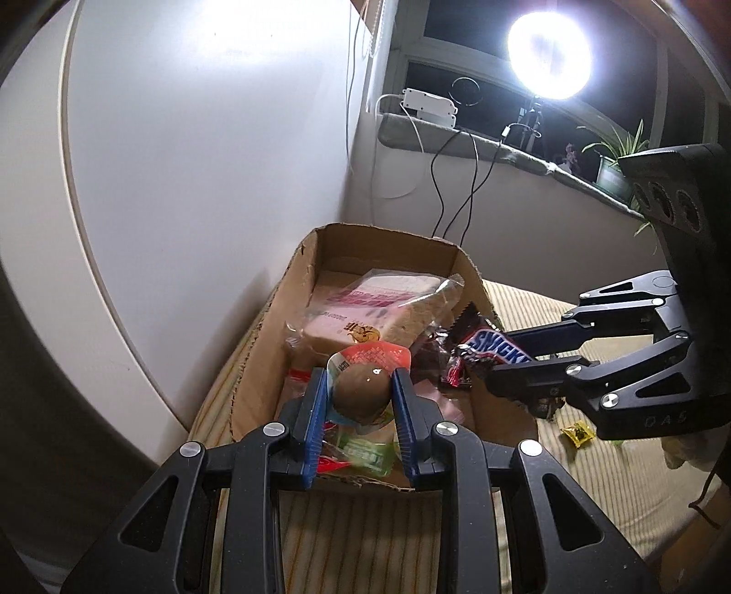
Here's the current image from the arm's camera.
### Distance of the spot at (246, 270) relative to the orange foil lid at (382, 353)? (Unit: m)
0.173 meters

### Find a wrapped sandwich and give the pixel.
(379, 306)

### Locate the cardboard box with one point.
(299, 274)

### The spot at (172, 101): less than 0.037 meters from camera?
no

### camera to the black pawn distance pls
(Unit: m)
not in this picture

